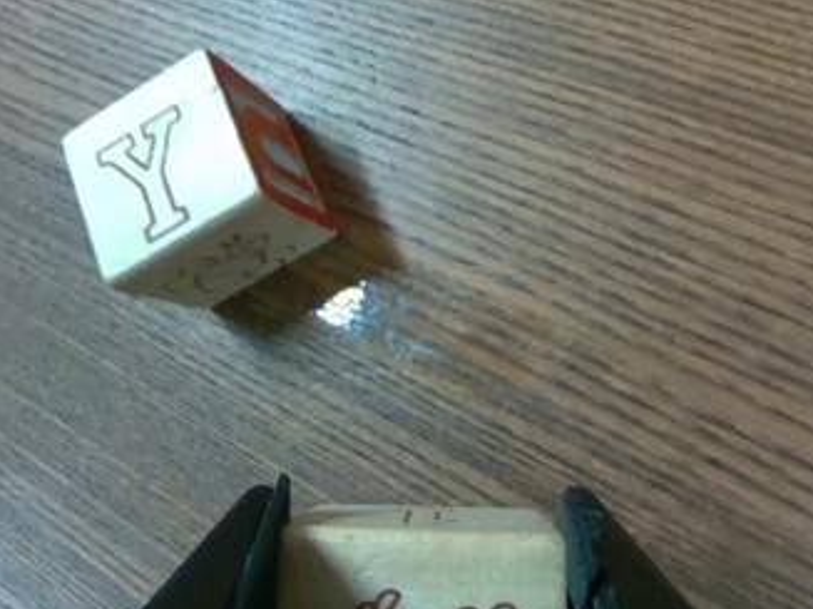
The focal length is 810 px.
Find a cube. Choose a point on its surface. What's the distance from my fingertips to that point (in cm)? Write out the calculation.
Where the fingertips would meet: pixel (423, 527), depth ≈ 9.5 cm
Cube: pixel (202, 210), depth ≈ 12.5 cm
Ahead = object depth − fingertip depth = 12.5 − 9.5 = 3.0 cm
Right of the fingertips ≈ -3.4 cm
Down from the fingertips ≈ -3.8 cm
Total distance = √(ahead² + right² + down²) = √(3.0² + (-3.4)² + (-3.8)²) = 5.9 cm
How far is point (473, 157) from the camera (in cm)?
14.5
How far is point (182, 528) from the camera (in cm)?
14.7
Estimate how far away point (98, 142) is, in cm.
13.4
